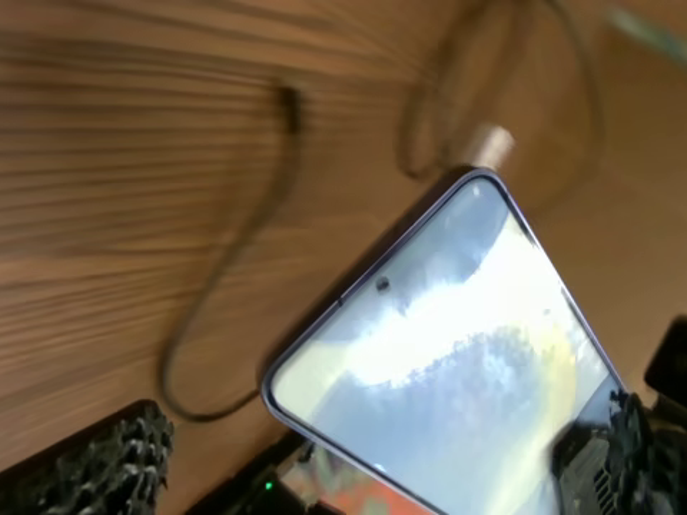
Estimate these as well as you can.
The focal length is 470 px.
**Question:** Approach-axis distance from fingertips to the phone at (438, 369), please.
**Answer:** 1.0 inches.

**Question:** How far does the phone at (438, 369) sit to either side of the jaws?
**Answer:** 0.5 inches right.

